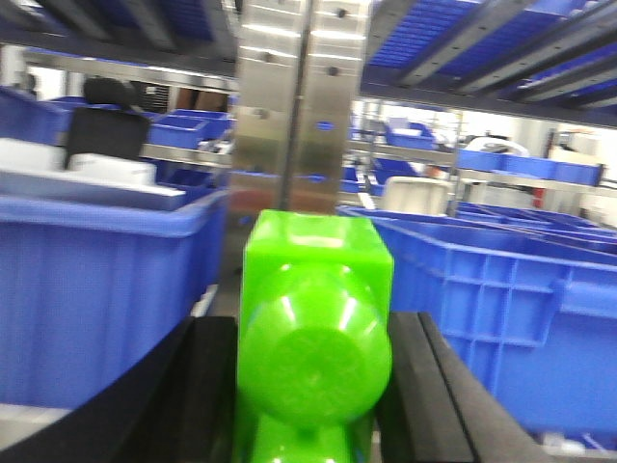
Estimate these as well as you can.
pixel 492,68 distance from viewpoint:
1024 mm.
the blue crate seen at 501,290 z-depth:
407 mm.
the green block seen at 317,280 distance to camera:
87 mm.
measured distance the green block seen at 317,280 to pixel 449,103:
1183 mm.
pixel 581,402 vs the blue bin seen at 107,280 nearer camera:
The blue bin seen at 107,280.
the steel post seen at 300,107 camera range:
411 mm.
pixel 289,85 distance from viewpoint:
404 mm.
nearest pick (pixel 449,103, pixel 501,355):
Pixel 501,355.
